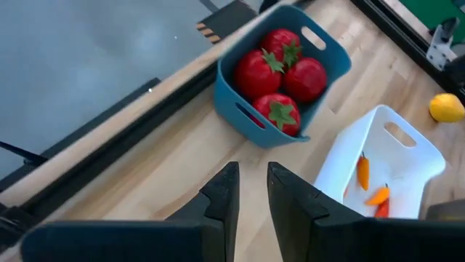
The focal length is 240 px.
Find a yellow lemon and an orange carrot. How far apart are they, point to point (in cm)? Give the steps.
Yellow lemon: at (446, 106), depth ≈ 48.8 cm
Orange carrot: at (364, 163), depth ≈ 38.1 cm
Difference in the image plane ≈ 25.6 cm
Depth difference = 48.8 - 38.1 = 10.7 cm
Total distance = √(difference in the image plane² + depth difference²) = √(25.6² + 10.7²) = 27.7 cm
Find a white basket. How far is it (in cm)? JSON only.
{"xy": [404, 166], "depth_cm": 38.4}
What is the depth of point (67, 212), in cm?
23.9
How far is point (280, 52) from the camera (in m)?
0.34
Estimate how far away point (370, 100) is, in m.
0.47
